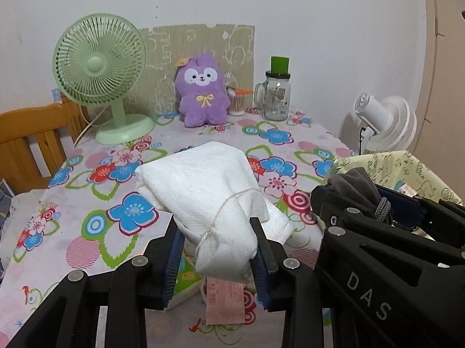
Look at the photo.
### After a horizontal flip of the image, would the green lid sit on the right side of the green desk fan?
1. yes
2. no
2

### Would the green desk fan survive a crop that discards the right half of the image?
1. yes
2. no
1

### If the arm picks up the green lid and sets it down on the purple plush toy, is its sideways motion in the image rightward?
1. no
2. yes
1

